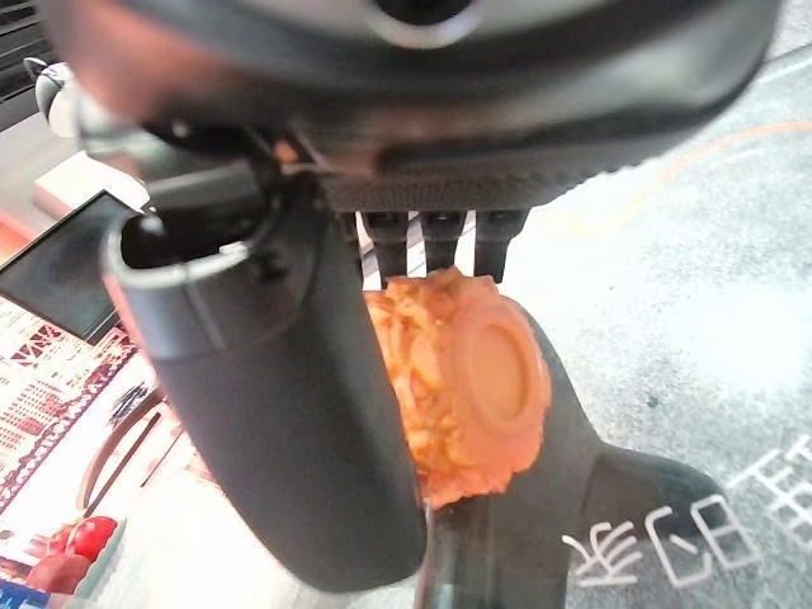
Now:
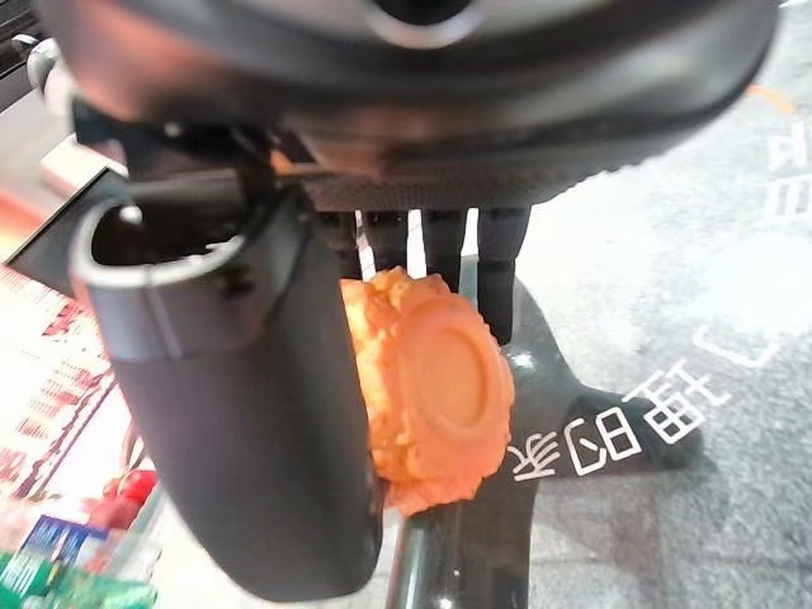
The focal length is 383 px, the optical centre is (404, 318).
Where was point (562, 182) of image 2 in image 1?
on the gripper
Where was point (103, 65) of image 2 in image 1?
on the gripper
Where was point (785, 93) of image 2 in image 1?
out of view
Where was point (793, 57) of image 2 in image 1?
out of view
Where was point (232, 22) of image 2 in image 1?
on the gripper
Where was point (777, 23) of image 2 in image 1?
on the gripper
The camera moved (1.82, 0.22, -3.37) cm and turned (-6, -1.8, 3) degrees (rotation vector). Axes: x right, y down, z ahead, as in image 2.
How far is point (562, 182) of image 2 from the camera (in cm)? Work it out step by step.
Match in image 1: it moves with the camera, so can't triangulate
Depth by eye ≈ 6.8 cm
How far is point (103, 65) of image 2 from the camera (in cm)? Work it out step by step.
Match in image 1: it moves with the camera, so can't triangulate
Depth by eye ≈ 4.5 cm
